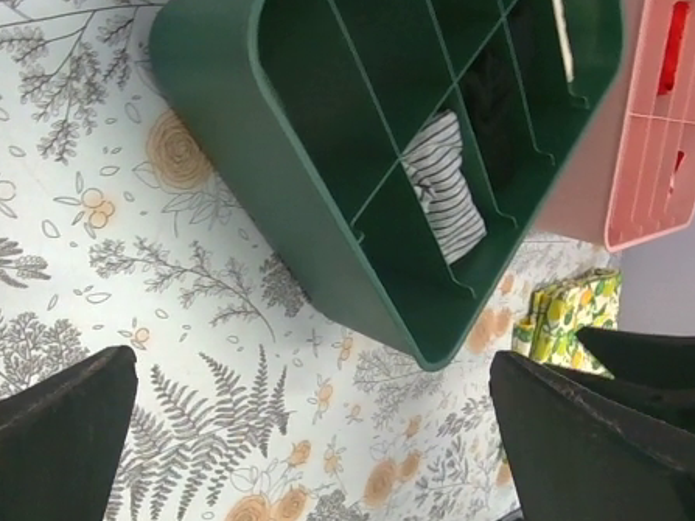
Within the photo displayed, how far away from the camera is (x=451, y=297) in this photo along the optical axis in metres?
0.380

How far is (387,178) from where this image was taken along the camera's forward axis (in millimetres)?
325

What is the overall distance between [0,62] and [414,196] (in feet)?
0.653

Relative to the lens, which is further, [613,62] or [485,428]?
[485,428]

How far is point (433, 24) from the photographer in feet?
1.006

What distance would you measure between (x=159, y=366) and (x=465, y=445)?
15.16 inches

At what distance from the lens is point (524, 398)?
0.128m

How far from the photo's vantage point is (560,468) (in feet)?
0.358

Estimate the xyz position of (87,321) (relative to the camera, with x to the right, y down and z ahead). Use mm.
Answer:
(-118, 27, 270)

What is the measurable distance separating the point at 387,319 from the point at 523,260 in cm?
33.6

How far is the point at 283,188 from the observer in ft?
0.878

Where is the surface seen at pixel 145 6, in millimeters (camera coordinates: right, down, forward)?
(-87, -109, 263)

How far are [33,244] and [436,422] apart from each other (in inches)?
15.48

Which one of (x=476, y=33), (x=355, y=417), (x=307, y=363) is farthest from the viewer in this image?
(x=355, y=417)

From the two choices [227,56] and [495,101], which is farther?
[495,101]

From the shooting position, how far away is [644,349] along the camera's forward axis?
0.443 m

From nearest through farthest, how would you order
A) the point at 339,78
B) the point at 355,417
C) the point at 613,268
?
the point at 339,78
the point at 355,417
the point at 613,268

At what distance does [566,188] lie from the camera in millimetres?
539

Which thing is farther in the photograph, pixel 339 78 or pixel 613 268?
pixel 613 268

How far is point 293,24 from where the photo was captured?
27.8 centimetres

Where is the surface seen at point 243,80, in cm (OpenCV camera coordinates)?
(-3.7, -6.4, 21.6)

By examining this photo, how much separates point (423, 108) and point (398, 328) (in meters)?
0.116

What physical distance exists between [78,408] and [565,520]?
91mm
